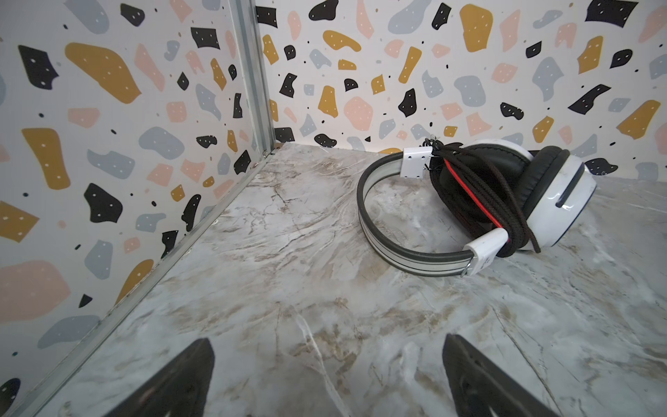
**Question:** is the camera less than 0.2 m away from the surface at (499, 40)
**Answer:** no

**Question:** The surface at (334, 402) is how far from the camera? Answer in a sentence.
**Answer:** From where the picture was taken, the surface at (334, 402) is about 0.166 m away.

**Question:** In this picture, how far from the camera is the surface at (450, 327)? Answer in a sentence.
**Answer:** The picture puts the surface at (450, 327) at a depth of 0.203 m.

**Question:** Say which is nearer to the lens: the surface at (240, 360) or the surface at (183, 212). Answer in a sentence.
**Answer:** Between the surface at (240, 360) and the surface at (183, 212), the one closer to the camera is the surface at (240, 360).

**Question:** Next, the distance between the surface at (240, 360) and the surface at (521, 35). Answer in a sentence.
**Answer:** The distance separating the surface at (240, 360) and the surface at (521, 35) is roughly 0.525 m.

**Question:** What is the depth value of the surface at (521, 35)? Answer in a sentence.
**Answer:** Measured from the camera, the surface at (521, 35) is 0.342 m away.

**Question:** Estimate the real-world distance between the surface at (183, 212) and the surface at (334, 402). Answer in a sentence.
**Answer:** A string stretched from the surface at (183, 212) to the surface at (334, 402) would measure 0.320 m.

